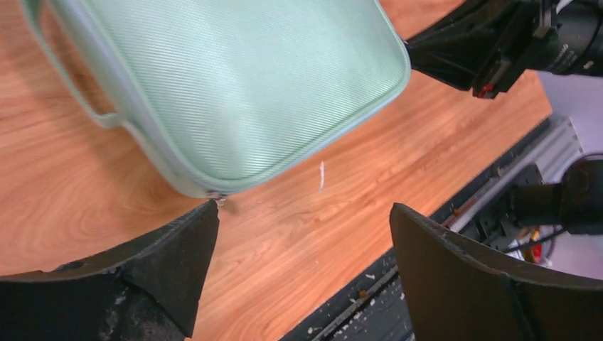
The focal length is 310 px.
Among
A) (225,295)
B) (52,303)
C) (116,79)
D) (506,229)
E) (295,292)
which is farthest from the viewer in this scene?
(506,229)

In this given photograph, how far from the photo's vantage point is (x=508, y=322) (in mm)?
64

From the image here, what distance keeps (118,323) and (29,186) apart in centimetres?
20.5

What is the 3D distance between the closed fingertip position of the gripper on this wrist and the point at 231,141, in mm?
69

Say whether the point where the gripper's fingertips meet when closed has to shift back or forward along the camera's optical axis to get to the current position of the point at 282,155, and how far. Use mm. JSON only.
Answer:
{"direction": "forward", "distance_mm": 51}

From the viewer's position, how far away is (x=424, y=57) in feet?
0.918

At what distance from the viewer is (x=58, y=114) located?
0.223 meters

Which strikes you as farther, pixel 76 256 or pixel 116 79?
pixel 76 256

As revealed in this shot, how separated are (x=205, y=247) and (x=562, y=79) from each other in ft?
2.503

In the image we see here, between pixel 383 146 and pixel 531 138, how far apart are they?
1.269 ft

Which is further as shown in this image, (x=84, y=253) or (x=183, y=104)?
(x=84, y=253)

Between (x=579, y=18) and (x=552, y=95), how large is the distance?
525 millimetres

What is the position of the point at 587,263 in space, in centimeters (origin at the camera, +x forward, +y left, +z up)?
(57.1, -52.7, -16.8)

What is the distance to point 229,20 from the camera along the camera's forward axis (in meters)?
0.199

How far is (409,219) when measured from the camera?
12.4 centimetres

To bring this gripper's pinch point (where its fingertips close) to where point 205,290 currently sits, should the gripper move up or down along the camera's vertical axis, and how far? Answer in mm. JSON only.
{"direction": "down", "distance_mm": 79}

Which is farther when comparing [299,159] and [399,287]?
[399,287]

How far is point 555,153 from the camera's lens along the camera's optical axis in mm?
582

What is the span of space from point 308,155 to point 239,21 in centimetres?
10.0

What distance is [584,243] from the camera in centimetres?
57.4

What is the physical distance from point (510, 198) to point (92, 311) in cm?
53.3

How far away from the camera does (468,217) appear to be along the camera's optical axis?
430 mm

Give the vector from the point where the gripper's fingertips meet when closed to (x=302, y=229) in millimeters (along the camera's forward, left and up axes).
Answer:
(154, 3, -37)

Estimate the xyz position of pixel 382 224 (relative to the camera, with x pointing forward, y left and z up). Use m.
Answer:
(0.352, -0.087, -0.058)

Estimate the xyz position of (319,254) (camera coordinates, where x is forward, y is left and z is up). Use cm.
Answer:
(30.8, -1.2, -8.1)

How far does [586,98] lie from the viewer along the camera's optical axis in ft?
1.952

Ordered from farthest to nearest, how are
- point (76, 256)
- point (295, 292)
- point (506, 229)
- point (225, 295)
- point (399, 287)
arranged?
point (506, 229) → point (399, 287) → point (295, 292) → point (225, 295) → point (76, 256)
